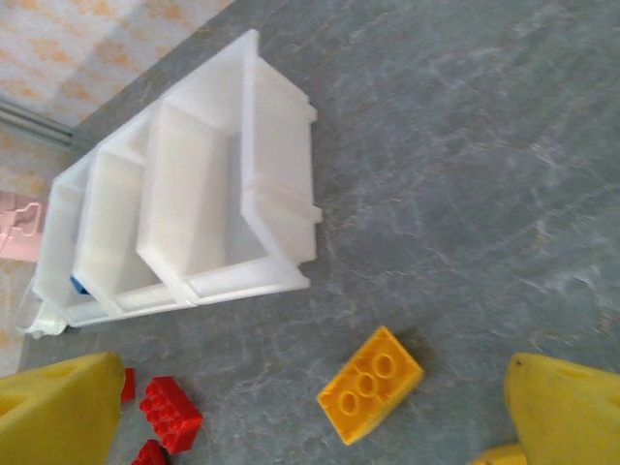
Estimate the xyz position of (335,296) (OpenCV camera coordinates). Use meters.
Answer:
(0.015, 0.048, 0.268)

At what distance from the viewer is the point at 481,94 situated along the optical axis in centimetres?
23.6

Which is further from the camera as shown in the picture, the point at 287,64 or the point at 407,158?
the point at 287,64

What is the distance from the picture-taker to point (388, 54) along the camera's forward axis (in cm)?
28.9

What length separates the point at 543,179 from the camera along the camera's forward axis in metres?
0.203

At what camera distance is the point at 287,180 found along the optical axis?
26.7cm

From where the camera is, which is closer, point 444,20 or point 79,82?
point 444,20

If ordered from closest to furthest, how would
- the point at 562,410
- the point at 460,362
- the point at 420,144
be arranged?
the point at 562,410 → the point at 460,362 → the point at 420,144

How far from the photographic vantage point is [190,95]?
1.051ft

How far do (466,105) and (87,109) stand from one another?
720mm

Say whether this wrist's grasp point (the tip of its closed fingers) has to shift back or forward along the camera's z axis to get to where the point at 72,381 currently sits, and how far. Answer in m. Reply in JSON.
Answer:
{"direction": "back", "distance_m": 0.018}

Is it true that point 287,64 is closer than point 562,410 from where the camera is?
No

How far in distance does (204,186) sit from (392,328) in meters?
0.209

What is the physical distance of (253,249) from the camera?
32.9 cm

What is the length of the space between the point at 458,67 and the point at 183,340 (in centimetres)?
33.0

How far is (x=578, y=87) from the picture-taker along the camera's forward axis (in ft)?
0.666

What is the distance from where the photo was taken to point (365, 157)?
28.0 centimetres

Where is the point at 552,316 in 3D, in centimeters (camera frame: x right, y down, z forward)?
(11.9, 4.3, 18.7)

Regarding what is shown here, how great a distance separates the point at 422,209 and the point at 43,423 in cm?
21.7

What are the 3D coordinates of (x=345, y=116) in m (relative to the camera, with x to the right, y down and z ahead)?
(0.025, -0.090, 0.302)

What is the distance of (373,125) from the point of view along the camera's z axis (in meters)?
0.283

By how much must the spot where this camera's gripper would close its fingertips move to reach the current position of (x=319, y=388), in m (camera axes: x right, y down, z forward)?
(0.003, 0.075, 0.166)

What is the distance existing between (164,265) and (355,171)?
165 mm

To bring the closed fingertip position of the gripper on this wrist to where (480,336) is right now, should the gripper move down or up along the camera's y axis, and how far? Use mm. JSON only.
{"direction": "down", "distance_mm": 23}

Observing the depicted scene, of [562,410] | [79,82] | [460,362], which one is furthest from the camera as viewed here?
[79,82]

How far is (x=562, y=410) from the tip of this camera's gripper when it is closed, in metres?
0.052

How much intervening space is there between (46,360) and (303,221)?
523 mm
